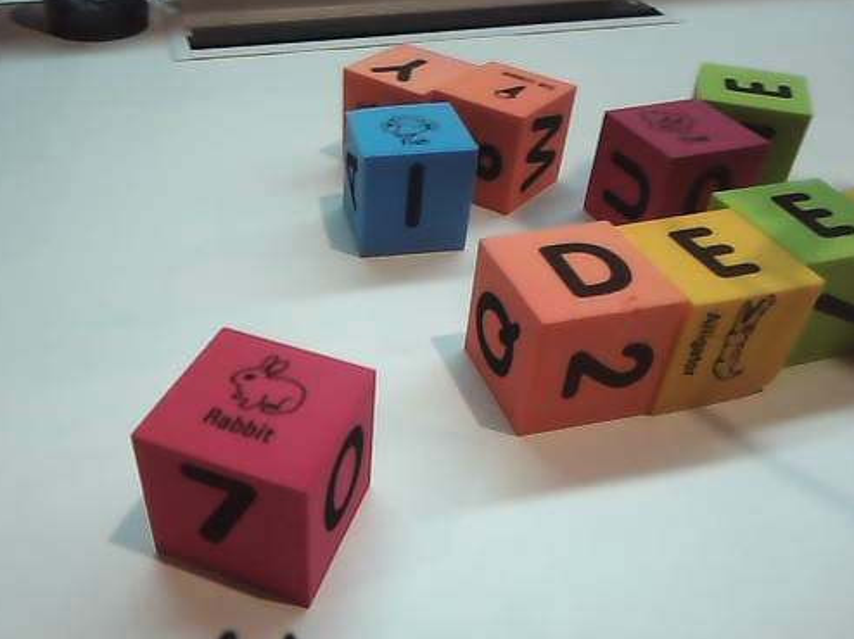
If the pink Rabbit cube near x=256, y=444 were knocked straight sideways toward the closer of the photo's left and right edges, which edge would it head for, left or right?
left
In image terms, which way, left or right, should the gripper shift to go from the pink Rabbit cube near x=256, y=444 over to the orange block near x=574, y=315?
right
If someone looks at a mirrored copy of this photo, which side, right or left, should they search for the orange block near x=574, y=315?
left
